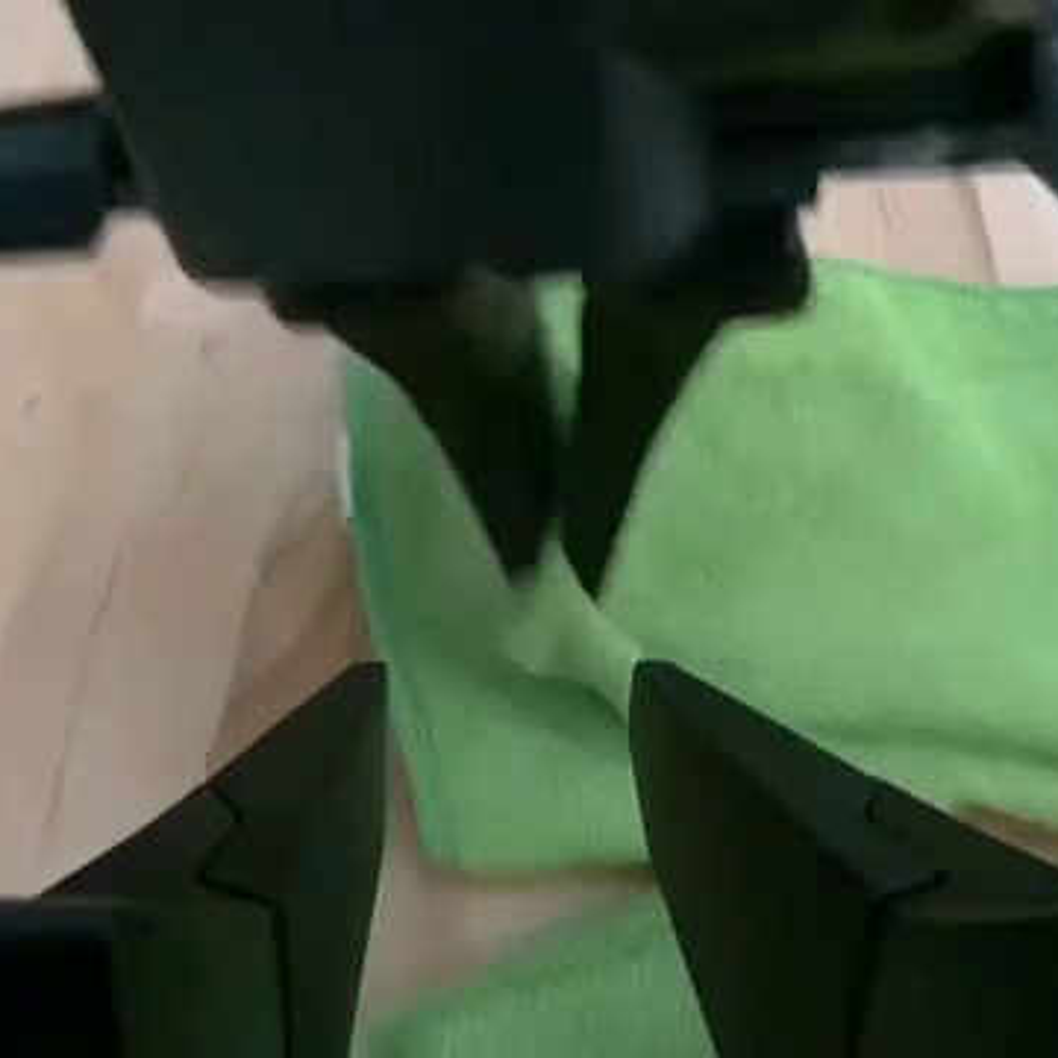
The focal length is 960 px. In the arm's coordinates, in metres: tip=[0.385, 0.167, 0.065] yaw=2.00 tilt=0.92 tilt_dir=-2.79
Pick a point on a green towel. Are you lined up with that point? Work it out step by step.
Green towel: at (985, 548)
Where the gripper would land if lowered straight down: (452, 847)
Offset right in the image: about 0.119 m
Offset up in the image: about 0.066 m
Image right, in the arm's axes = (cos(yaw), sin(yaw)) = (cos(2.00), sin(2.00)) = (-0.416, 0.909)
Image up, in the arm's axes = (-sin(yaw), cos(yaw)) = (-0.909, -0.416)
Move = offset right * image right + offset up * image up = 0.119 * (-0.416, 0.909) + 0.066 * (-0.909, -0.416) = (-0.109, 0.081) m
New position = tip + move = (0.385, 0.167) + (-0.109, 0.081) = (0.276, 0.248) m
Length of the move = sqrt((-0.109)^2 + 0.081^2) = 0.136 m
Lined up (within 0.02 m)? 0.136 >= 0.02, so no
